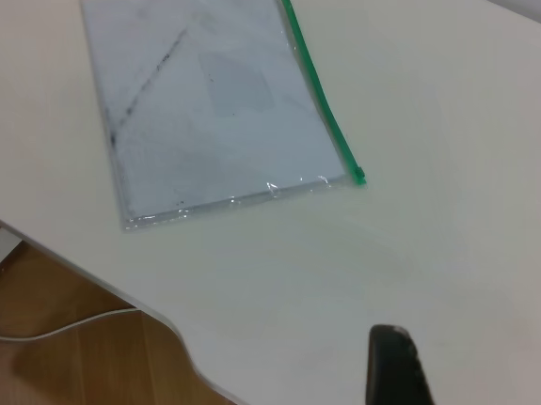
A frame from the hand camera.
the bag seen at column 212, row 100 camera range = 610 mm.
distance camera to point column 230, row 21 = 676 mm.
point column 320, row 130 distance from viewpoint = 602 mm.
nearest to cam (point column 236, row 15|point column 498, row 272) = Point column 498, row 272.
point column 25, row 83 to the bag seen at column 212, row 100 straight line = 193 mm.
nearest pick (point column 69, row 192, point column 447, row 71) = Point column 69, row 192.
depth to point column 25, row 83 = 602 mm.
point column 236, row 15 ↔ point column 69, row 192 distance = 296 mm.
